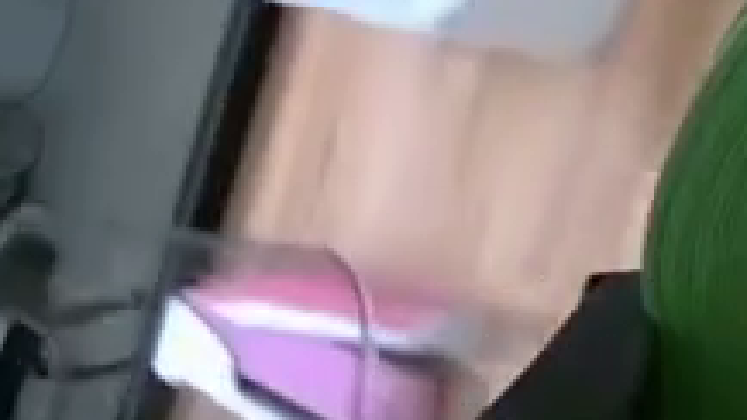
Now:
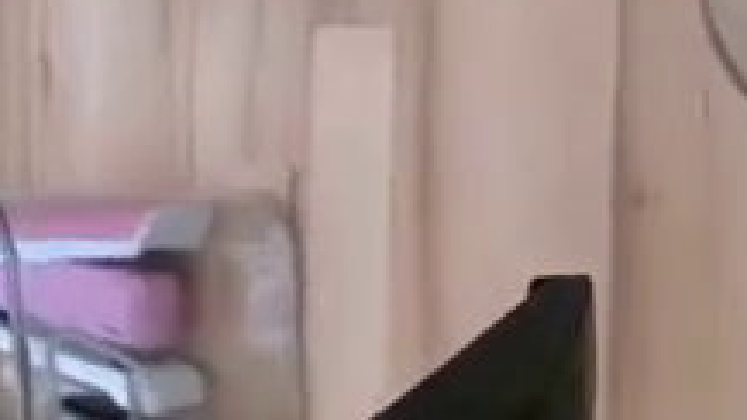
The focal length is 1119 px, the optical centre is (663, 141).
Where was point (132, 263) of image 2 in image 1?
[401, 359]
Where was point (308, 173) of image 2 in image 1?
hidden
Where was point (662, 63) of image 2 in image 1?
out of view
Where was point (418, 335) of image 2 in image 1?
out of view
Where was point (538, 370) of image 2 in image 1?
on the gripper
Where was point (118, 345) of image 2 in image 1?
out of view
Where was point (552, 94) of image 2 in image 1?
out of view
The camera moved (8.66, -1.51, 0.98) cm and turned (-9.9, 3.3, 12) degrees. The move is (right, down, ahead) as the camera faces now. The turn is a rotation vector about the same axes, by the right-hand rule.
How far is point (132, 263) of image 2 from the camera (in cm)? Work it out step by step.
In image 1: (401, 359)
Lens distortion: small
Without the rotation = (401, 359) rotated by (9.9, -3.3, -12) degrees = (370, 222)
Disparity in x = 370 - 132 = 238 px
Pixels from centre = 370 - 663 = -293 px
Depth = (focal length * move right - pixels from centre * move ahead) / disparity = (1119 * 8.66 - (-293) * 0.98) / 238 = (9690.54 - (-287.14)) / 238 = 9977.68 / 238 = 41.9 cm
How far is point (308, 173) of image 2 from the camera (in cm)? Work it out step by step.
In image 1: hidden, so can't triangulate
Estimated depth ≈ 40.2 cm
